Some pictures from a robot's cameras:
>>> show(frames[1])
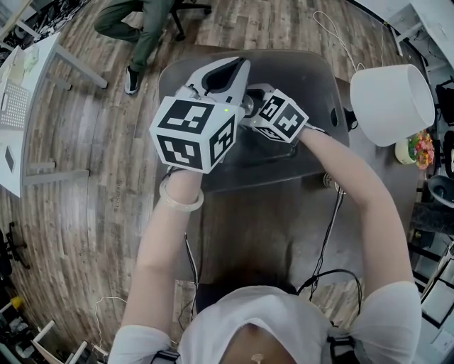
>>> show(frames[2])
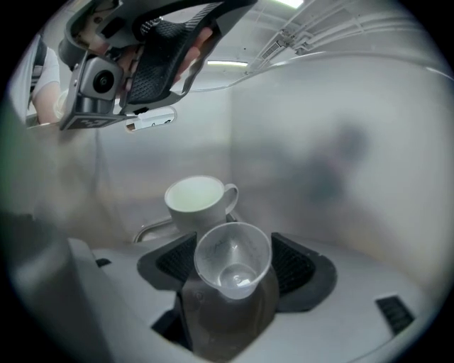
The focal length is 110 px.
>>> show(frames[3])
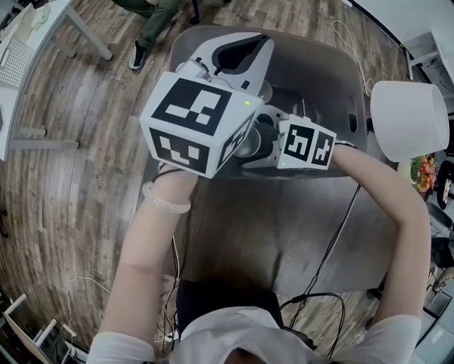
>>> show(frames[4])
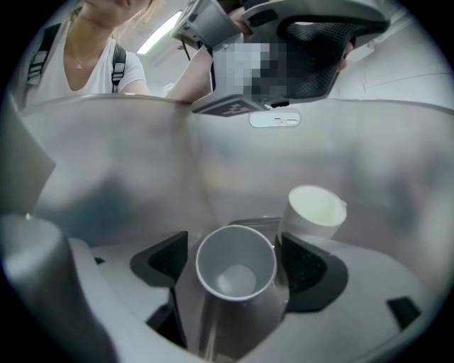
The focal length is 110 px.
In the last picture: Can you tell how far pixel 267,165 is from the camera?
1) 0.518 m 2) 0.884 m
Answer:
1
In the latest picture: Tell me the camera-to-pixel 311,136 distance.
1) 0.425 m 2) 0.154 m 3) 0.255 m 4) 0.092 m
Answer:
1
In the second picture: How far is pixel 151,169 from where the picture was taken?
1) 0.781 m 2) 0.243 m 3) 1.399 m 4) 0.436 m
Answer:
4
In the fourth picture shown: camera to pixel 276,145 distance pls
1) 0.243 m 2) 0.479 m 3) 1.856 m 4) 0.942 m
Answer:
2
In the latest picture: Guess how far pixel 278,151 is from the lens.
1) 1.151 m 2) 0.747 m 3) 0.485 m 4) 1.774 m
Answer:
3
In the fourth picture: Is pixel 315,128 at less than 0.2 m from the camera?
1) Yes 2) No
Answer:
2
